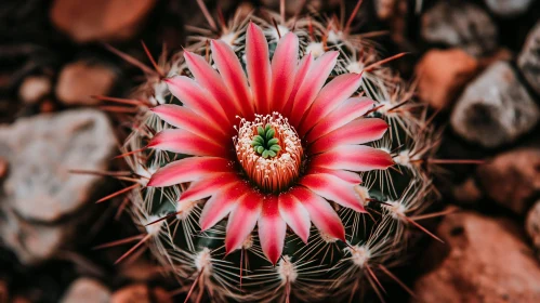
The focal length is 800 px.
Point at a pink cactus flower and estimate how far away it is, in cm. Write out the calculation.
Location: (267, 141)
Opposite edges: (157, 106), (382, 169)
Size in the image = sqrt((382 - 157)^2 + (169 - 106)^2) = 234 px
Actual size ≈ 5.8 cm
Distance = focal length * actual size / size in the image = 800 * 5.8 / 234 = 19.8 cm
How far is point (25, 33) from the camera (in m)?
0.305
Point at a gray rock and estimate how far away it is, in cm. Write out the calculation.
Location: (495, 108)
Opposite edges: (458, 133), (524, 87)
Size in the image = sqrt((524 - 458)^2 + (133 - 87)^2) = 80 px
Actual size ≈ 2.6 cm
Distance = focal length * actual size / size in the image = 800 * 2.6 / 80 = 26.0 cm
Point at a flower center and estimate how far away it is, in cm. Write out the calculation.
Location: (268, 152)
Opposite edges: (255, 115), (282, 189)
Size in the image = sqrt((282 - 255)^2 + (189 - 115)^2) = 79 px
Actual size ≈ 2.0 cm
Distance = focal length * actual size / size in the image = 800 * 2.0 / 79 = 20.3 cm
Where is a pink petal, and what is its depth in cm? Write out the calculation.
Location: (258, 67)
Opposite edges: (253, 23), (263, 114)
Size in the image = sqrt((263 - 253)^2 + (114 - 23)^2) = 92 px
Actual size ≈ 2.3 cm
Distance = focal length * actual size / size in the image = 800 * 2.3 / 92 = 20.0 cm
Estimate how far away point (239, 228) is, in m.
0.184
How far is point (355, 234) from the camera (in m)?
0.202
